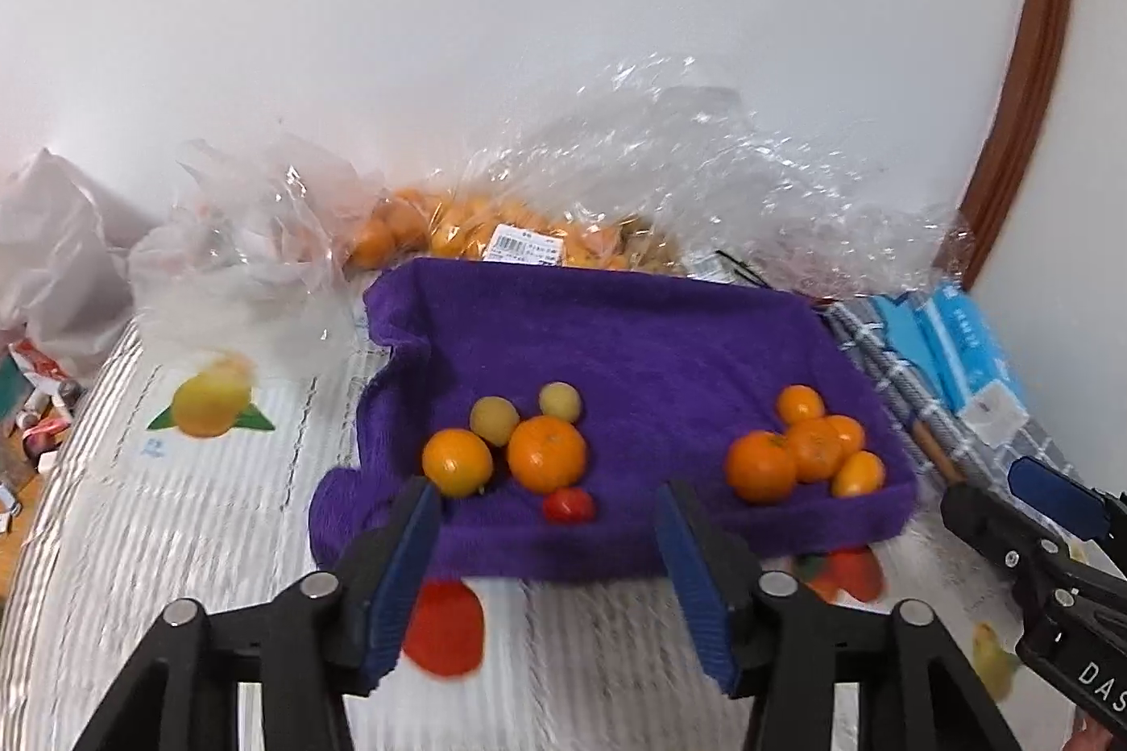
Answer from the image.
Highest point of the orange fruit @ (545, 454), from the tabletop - 3.4 centimeters
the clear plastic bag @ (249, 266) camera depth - 24.9 centimeters
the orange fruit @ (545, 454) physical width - 4.0 centimeters
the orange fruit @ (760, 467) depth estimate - 25.2 centimeters
